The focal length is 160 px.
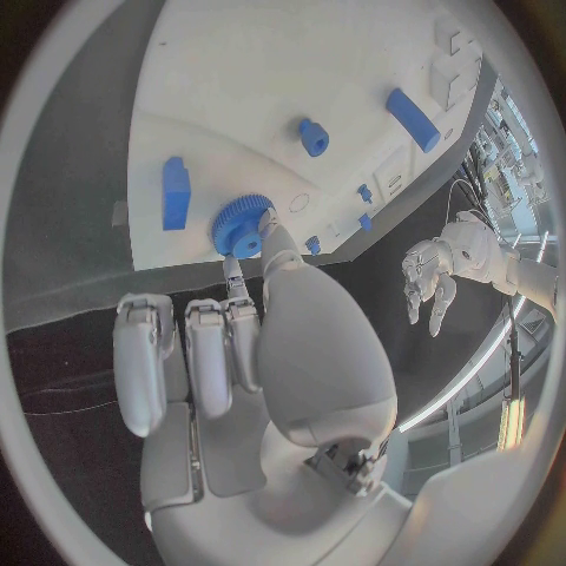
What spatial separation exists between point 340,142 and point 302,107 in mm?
44

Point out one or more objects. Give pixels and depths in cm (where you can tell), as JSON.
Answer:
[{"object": "blue block", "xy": [176, 191], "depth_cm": 5.6}, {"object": "board", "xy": [236, 81]}, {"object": "gear", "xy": [239, 224], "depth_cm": 11.6}]

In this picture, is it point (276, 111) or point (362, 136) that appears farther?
point (362, 136)

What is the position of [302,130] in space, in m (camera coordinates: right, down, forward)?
(0.013, -0.065, 0.069)

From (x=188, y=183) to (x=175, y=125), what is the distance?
0.081 ft

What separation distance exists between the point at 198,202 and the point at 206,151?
0.032 metres

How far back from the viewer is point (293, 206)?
0.505 feet

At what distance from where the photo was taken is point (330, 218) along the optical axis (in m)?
0.220

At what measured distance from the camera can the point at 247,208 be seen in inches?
4.24

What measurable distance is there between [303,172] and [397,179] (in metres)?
0.194

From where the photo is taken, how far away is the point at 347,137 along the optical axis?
3.48 inches

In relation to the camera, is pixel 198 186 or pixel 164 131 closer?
pixel 164 131

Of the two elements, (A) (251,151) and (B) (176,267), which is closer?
(A) (251,151)

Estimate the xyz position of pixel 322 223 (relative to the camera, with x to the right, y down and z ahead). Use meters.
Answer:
(0.066, -0.069, 0.221)

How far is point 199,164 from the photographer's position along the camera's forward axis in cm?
7.4

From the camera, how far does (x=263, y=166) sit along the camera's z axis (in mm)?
97

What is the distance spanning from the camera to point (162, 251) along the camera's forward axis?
11.2cm

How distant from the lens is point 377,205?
262 mm
